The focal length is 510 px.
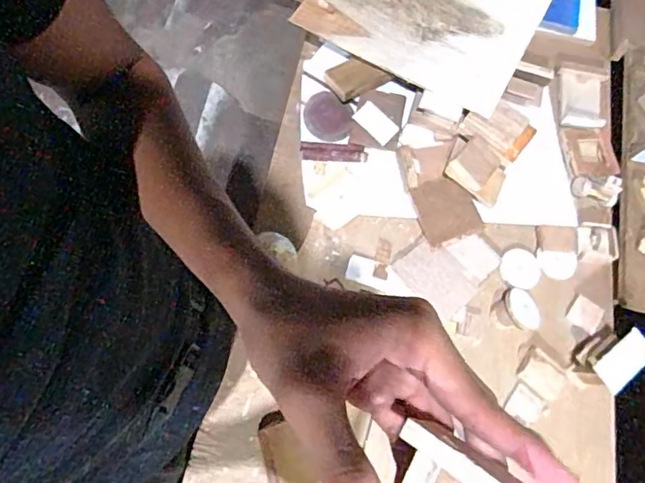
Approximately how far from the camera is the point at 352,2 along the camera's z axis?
0.786m

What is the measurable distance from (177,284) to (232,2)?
62.23 inches

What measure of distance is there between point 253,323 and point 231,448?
48.1 centimetres

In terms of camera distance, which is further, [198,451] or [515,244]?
[515,244]

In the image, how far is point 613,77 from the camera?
82.4cm

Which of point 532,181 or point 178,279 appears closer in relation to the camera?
point 178,279

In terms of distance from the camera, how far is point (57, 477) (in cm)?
37.6

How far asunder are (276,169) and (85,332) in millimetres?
419

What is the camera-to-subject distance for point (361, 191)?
76.5cm

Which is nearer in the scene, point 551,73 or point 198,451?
point 198,451

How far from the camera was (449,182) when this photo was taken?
739mm

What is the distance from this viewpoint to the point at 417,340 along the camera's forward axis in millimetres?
249

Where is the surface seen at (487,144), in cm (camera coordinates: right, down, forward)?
(24.2, -14.6, 74.6)

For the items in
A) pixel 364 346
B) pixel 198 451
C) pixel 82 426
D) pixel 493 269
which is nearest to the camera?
pixel 364 346

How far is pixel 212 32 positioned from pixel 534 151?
1.314m

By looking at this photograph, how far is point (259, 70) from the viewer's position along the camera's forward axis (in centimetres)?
171.3

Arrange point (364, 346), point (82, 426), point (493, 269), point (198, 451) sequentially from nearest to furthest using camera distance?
point (364, 346) → point (82, 426) → point (198, 451) → point (493, 269)

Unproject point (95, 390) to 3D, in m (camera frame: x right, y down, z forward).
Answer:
(-0.168, 0.107, 0.399)

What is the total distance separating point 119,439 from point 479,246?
1.725ft

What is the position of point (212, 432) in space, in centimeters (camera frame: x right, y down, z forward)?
(-13.8, 23.2, 68.0)

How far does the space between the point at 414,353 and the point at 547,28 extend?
2.596 feet

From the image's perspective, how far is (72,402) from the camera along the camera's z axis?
1.286ft

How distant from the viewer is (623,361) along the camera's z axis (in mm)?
643
